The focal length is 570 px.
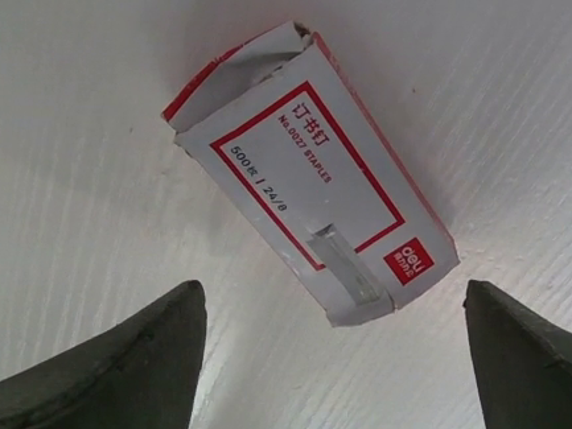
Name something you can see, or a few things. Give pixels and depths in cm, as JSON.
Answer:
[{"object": "red label", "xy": [408, 260], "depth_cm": 14.4}, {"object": "narrow pale strip", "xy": [340, 259], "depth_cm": 14.4}]

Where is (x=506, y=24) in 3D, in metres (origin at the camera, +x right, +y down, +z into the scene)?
(0.050, -0.043, 0.126)

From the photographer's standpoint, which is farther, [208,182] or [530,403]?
[208,182]

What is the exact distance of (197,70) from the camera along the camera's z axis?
13.7 cm

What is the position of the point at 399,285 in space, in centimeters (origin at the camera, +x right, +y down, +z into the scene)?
(3.0, 1.9, 14.6)

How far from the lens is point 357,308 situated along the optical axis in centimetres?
15.1

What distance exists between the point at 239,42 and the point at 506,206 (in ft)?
0.267

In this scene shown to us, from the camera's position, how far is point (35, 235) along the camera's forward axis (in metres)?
0.165

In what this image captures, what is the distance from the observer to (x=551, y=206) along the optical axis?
0.149 meters

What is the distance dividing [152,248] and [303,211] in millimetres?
51

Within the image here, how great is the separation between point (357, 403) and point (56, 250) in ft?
0.352

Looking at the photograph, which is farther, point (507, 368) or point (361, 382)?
point (361, 382)

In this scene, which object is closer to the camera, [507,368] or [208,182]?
[507,368]

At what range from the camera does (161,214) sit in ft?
0.519

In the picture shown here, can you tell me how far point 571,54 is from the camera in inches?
5.05

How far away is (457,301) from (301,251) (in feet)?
0.182

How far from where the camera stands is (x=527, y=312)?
0.112 m

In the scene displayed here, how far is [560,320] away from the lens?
0.554 ft
